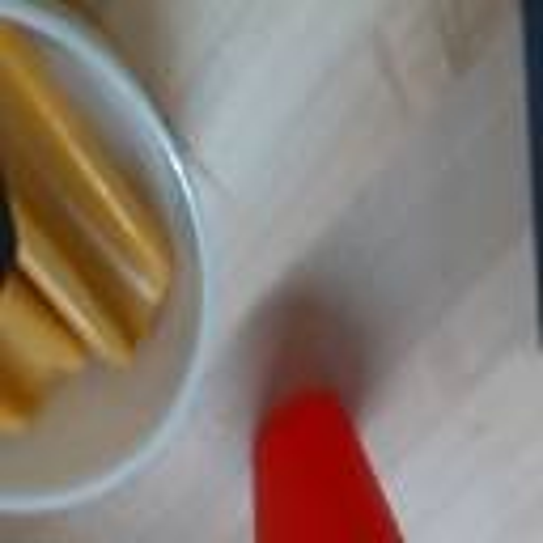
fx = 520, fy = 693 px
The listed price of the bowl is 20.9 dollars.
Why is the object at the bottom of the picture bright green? It isn't green; the object at the bottom is red.
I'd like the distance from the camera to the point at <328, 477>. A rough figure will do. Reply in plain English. The point at <328, 477> sits 8 inches from the camera.
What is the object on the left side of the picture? It is a round, pale bowl holding some long yellow-orange pieces.
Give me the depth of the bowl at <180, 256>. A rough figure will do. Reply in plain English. Along the camera's viewing axis, the bowl at <180, 256> is 7 inches out.
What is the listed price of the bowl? 20.9 dollars
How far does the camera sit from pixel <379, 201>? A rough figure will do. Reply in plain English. From the viewpoint of this photo, pixel <379, 201> is 8 inches away.
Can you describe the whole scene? A pale round bowl with smooth yellow-orange pieces in it sits on a light wood-grain surface. A red, tapered object comes in from the bottom edge, with a soft shadow on the surface beyond it. Dark shapes also show at the left and right edges.
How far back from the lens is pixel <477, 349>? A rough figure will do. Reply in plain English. Pixel <477, 349> has a depth from the camera of 10 inches.
